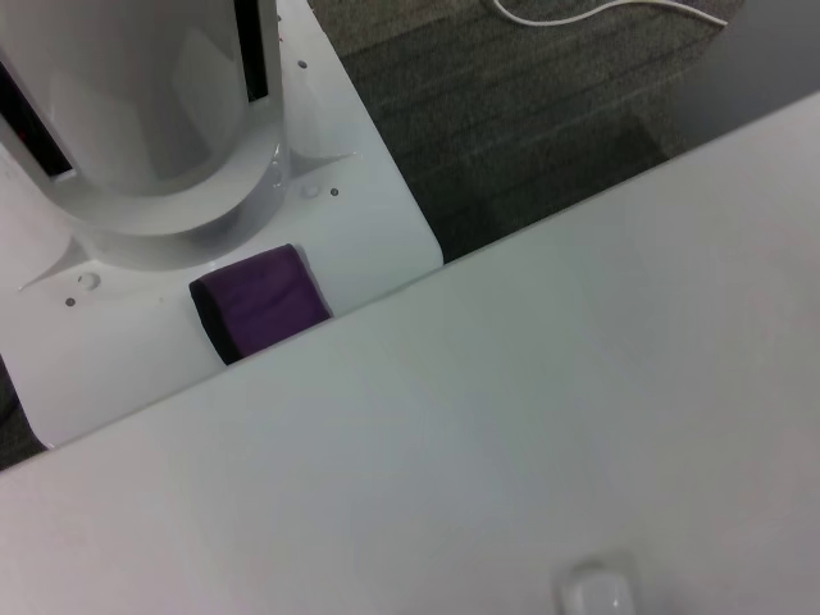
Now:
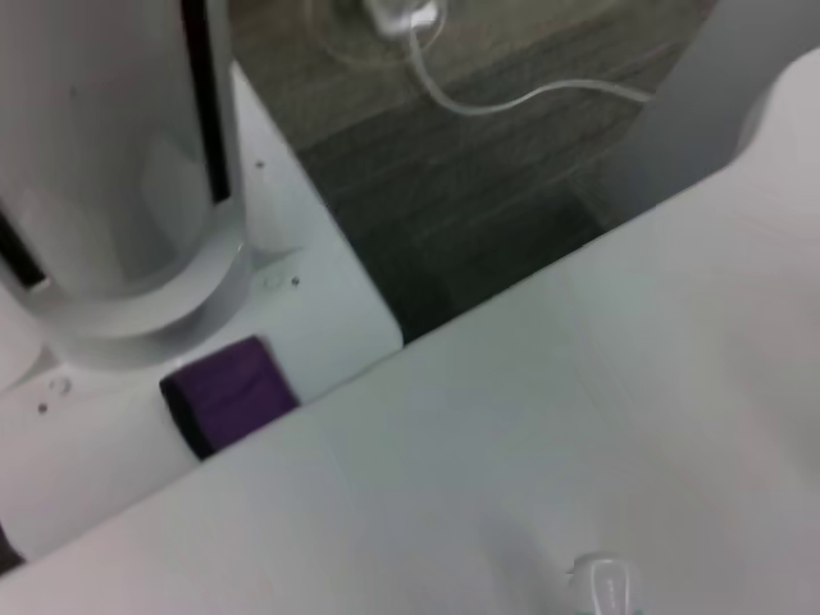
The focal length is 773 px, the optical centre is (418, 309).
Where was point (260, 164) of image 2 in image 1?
[302, 65]
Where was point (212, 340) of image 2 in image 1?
[244, 246]
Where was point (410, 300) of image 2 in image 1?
[453, 221]
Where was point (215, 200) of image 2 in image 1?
[252, 99]
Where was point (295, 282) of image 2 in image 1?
[334, 192]
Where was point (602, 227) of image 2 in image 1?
[666, 154]
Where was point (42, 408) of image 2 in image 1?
[70, 302]
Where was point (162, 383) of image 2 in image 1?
[191, 286]
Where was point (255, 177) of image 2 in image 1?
[296, 77]
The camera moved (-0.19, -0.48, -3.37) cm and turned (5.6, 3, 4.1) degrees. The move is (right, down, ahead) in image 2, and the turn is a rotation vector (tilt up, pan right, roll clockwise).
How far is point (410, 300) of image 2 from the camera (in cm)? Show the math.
Same point in image 1: (453, 221)
Lens distortion: small
Without the rotation = (453, 221) rotated by (-5.6, -3, -4.1) degrees = (409, 296)
Shift in y = 296 - 300 = -4 px, too small to triangulate
Estimated depth ≈ 106.0 cm
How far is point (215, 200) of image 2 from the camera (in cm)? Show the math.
Same point in image 1: (252, 99)
Lens distortion: small
Without the rotation = (252, 99) rotated by (-5.6, -3, -4.1) degrees = (201, 190)
Shift in x = 201 - 215 = -14 px
Pixels from centre = 201 - 418 = -217 px
Depth = (focal length * move right - pixels from centre * move ahead) / shift = (773 * (-0.19) - (-217) * (-3.37)) / (-14) = (-146.87 - 731.29) / (-14) = -878.16 / (-14) = 62.7 cm
